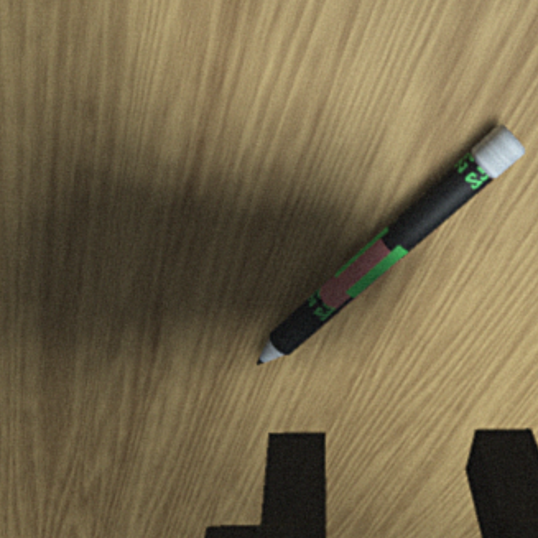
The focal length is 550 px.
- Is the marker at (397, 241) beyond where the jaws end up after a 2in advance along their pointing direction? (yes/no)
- yes
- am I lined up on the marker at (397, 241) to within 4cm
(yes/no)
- yes
